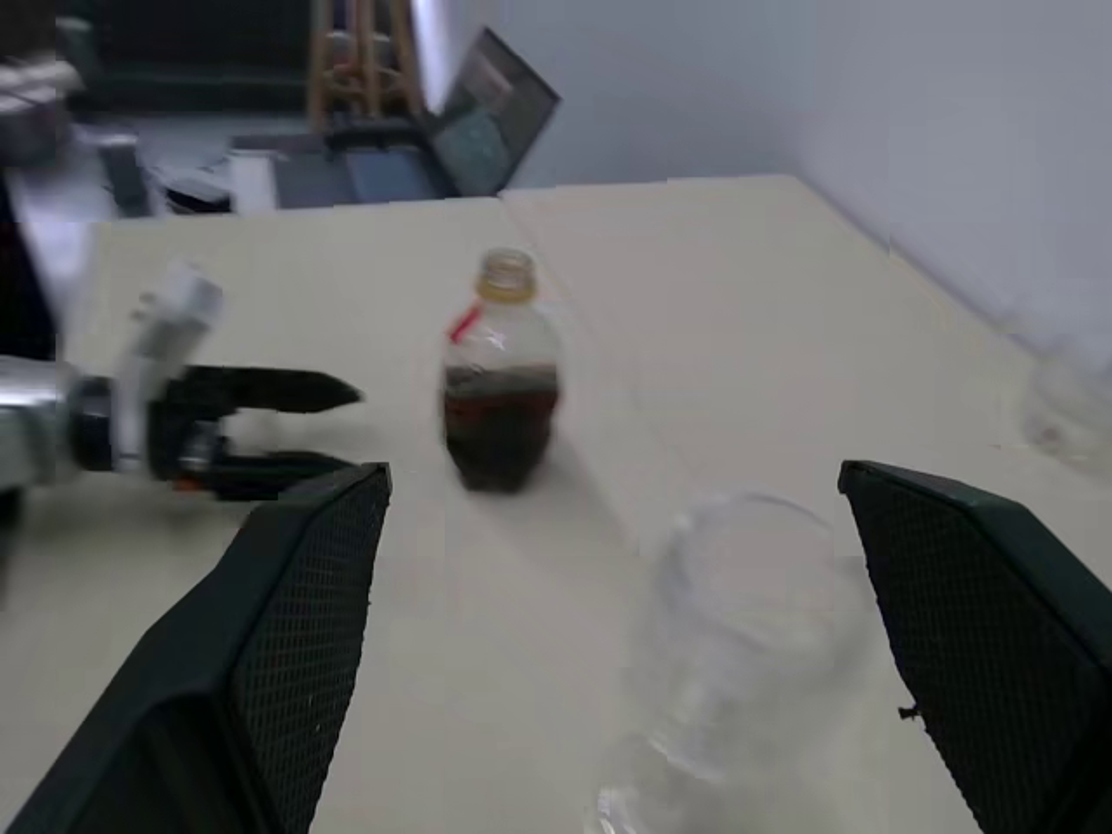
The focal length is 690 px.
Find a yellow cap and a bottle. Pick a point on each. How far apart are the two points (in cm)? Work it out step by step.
Yellow cap: at (508, 278), depth ~ 36.3 cm
Bottle: at (499, 390), depth ~ 37.1 cm
Difference across the image ~ 5.9 cm
Depth difference = 37.1 - 36.3 = 0.8 cm
Straight-line distance = sqrt(difference across the image**2 + depth difference**2) = sqrt(5.9**2 + 0.8**2) = 6.0 cm
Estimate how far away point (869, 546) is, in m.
0.096
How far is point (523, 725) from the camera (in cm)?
32.0
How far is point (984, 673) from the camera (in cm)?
7.1
